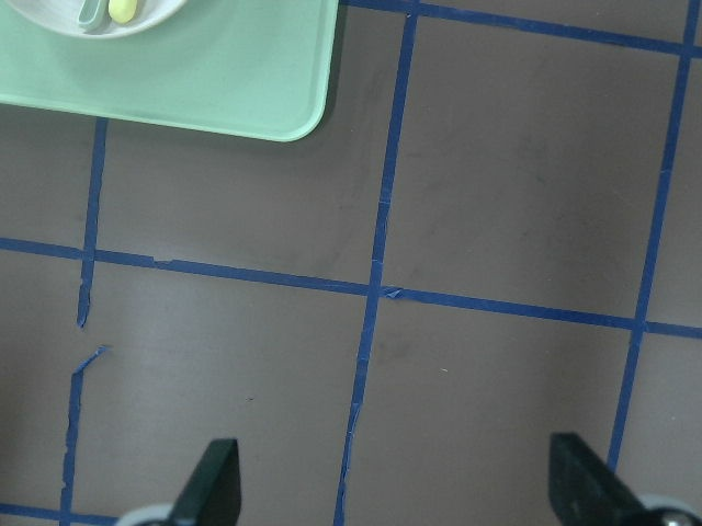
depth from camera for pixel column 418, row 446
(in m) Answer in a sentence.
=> Pixel column 418, row 446 lies at roughly 0.468 meters from the camera.
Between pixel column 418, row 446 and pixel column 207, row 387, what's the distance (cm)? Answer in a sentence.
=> The vector from pixel column 418, row 446 to pixel column 207, row 387 has a length of 19.9 centimeters.
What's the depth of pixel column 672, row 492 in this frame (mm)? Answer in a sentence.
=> From the viewpoint of this photo, pixel column 672, row 492 is 479 millimeters away.
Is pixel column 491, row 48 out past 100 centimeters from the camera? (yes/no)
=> no
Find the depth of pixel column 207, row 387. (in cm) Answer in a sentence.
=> Pixel column 207, row 387 is at a depth of 45.6 centimeters.
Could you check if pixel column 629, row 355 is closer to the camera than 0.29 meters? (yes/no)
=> no
